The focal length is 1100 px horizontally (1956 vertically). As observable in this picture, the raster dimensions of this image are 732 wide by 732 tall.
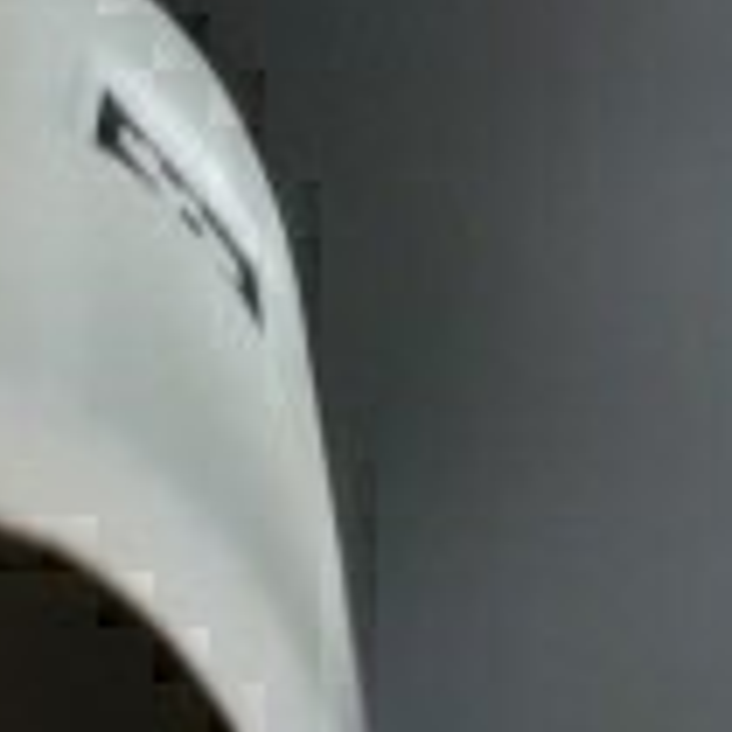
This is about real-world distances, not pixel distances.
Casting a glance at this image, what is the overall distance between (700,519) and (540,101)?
0.047 m

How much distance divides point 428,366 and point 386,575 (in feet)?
0.065

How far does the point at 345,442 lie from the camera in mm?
173

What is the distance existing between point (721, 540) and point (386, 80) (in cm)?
6.9

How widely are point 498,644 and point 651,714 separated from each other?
26mm

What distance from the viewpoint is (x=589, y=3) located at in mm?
174

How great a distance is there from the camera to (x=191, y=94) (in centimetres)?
10.8

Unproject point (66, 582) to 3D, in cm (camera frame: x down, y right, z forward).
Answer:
(1.8, -4.5, 16.4)

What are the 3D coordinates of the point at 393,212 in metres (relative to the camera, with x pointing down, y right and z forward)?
(-0.013, 0.004, 0.171)

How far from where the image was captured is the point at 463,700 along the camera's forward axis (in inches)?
7.06

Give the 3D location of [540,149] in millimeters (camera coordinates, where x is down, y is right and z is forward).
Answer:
(-19, 27, 175)

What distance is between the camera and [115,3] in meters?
0.109

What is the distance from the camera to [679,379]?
181 millimetres

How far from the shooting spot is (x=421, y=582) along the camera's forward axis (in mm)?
177

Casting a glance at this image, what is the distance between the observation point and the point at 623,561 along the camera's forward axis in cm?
18.2

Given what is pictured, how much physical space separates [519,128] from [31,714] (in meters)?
0.091

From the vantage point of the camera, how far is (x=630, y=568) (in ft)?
0.599

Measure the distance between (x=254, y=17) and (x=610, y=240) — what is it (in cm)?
6.0
